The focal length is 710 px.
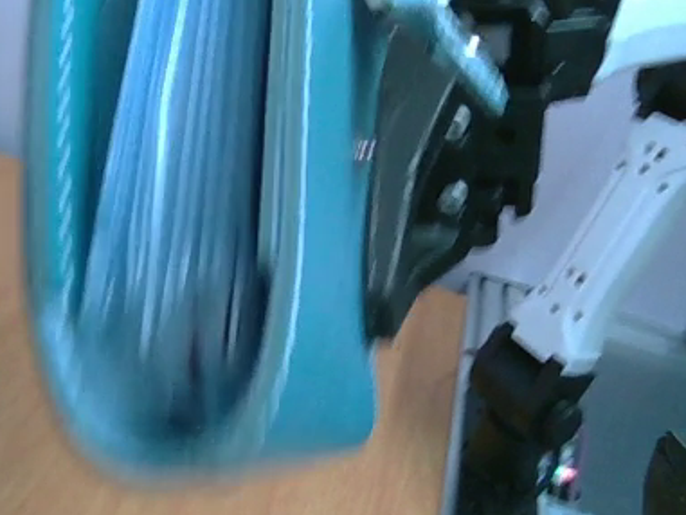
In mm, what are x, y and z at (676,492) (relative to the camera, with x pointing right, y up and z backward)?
(41, -29, -89)

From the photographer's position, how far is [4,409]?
584 mm

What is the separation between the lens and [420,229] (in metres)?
0.180

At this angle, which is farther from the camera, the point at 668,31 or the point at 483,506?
the point at 483,506

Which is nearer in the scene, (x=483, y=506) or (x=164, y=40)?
(x=164, y=40)

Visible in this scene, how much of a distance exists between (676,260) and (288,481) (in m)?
0.531

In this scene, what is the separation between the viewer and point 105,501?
53.6 cm

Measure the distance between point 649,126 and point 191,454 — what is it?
1.654 feet

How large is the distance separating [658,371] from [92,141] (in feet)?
2.767

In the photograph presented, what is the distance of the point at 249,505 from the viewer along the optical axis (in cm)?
56.3

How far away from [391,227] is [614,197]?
415 millimetres

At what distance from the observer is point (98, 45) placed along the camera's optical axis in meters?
0.074

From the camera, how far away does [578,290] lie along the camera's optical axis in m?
0.531

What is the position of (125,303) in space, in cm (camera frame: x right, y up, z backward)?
(-2.1, -0.4, -6.7)

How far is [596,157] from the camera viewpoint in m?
0.797

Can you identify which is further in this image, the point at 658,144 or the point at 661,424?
the point at 661,424

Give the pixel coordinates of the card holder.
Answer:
[207,155]

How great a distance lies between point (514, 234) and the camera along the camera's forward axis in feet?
2.856
